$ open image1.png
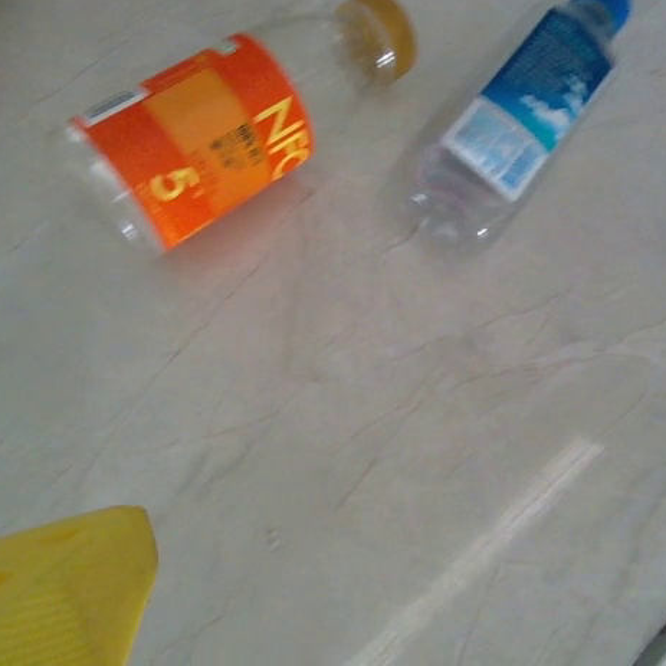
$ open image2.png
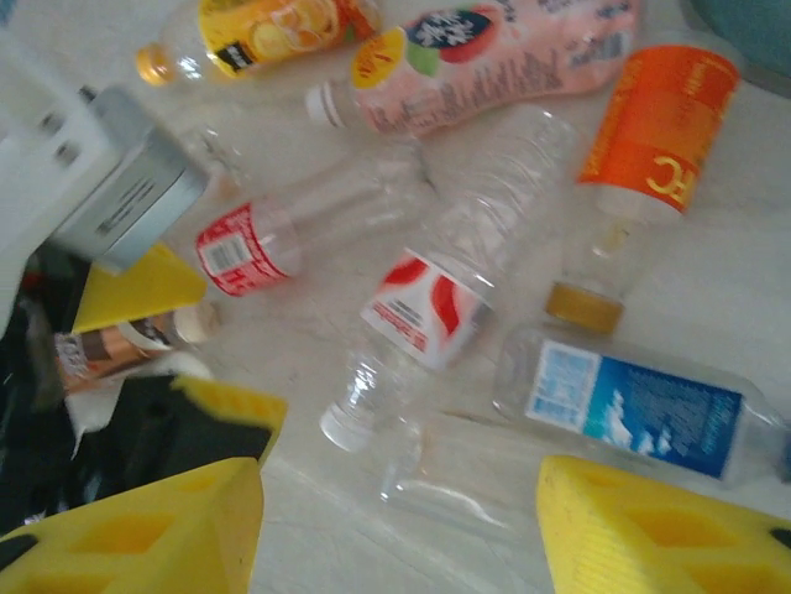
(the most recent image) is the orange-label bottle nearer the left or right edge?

right

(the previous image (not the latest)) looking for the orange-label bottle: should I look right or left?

left

